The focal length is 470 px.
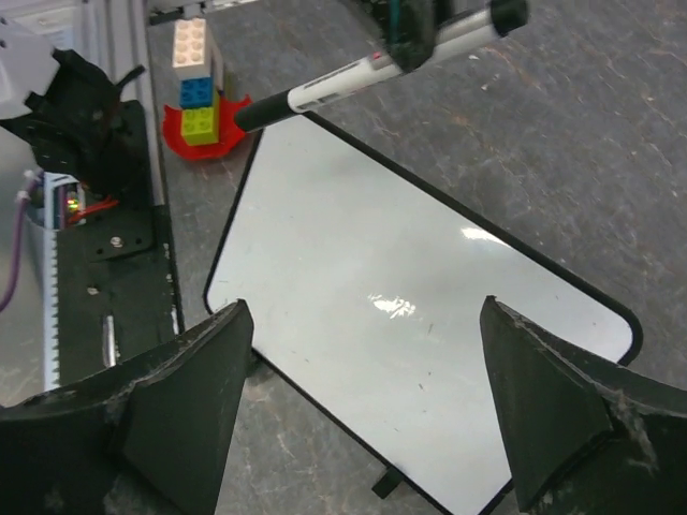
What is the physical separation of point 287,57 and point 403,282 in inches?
15.16

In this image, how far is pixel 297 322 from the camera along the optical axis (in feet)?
1.232

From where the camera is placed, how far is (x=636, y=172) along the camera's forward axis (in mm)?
469

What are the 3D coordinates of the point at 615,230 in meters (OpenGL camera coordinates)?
(0.273, 0.027, -0.447)

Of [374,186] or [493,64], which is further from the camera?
[493,64]

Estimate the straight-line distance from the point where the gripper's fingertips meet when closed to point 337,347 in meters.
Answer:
0.216

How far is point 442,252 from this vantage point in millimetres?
300

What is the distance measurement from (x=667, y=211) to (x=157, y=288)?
0.519 meters

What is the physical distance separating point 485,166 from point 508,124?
6.2 centimetres

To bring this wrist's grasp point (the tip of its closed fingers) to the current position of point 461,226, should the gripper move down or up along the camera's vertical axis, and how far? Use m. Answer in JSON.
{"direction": "up", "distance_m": 0.037}

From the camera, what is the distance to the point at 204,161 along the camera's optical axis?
1.727ft

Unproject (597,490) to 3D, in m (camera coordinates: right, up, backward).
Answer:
(0.041, -0.038, -0.072)

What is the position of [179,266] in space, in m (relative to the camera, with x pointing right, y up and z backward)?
(-0.165, -0.009, -0.480)

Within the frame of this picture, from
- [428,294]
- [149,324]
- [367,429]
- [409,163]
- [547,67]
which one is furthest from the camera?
[547,67]

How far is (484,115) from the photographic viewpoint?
1.685ft

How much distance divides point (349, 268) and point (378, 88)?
0.293 m

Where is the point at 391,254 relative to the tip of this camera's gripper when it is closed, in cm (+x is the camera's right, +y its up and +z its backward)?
(2.5, 1.9, -16.7)

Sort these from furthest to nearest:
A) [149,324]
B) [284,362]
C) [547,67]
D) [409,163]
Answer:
[547,67] → [409,163] → [149,324] → [284,362]

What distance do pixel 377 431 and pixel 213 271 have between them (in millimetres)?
197

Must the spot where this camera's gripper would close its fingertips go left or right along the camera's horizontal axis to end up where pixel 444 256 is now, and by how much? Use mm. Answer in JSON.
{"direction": "right", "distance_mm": 59}

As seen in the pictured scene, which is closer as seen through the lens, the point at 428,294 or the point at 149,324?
the point at 428,294

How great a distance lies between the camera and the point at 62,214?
51.8 cm

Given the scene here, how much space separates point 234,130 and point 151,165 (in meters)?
0.105

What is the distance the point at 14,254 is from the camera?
1.644 ft

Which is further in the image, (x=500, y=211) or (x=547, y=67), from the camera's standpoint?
(x=547, y=67)

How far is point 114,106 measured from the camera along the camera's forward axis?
0.435 m

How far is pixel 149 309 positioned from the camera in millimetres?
465
